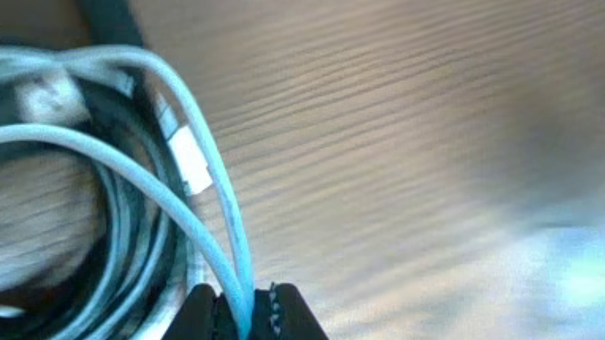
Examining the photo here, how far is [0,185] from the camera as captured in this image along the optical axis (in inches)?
6.07

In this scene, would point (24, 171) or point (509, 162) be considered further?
point (509, 162)

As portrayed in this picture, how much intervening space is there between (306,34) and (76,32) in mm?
89

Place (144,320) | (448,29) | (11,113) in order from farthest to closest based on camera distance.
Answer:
(448,29), (144,320), (11,113)

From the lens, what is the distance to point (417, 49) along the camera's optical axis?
0.766 feet

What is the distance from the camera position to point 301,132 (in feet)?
0.68

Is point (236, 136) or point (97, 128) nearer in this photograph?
point (97, 128)

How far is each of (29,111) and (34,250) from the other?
0.148 feet

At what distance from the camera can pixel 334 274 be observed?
0.22 meters

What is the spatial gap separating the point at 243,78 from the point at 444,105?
100 millimetres

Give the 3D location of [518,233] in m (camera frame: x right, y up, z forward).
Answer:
(0.105, -0.031, 0.269)

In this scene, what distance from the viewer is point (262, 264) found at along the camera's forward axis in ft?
0.66

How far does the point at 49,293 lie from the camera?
0.16 meters

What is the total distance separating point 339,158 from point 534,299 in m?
0.14

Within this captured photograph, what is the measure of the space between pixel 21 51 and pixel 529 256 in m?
0.25

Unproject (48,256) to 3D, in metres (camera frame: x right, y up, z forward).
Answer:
(-0.083, -0.029, 0.162)

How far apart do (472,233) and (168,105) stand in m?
0.16

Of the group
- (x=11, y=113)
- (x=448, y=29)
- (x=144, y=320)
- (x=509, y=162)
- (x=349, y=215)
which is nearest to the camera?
(x=11, y=113)

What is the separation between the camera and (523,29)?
0.27 meters

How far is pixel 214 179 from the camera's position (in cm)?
19.0

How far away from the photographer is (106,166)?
16.7 cm

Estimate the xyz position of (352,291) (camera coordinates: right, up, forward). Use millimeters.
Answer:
(20, -50, 222)

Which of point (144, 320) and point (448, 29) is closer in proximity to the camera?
point (144, 320)
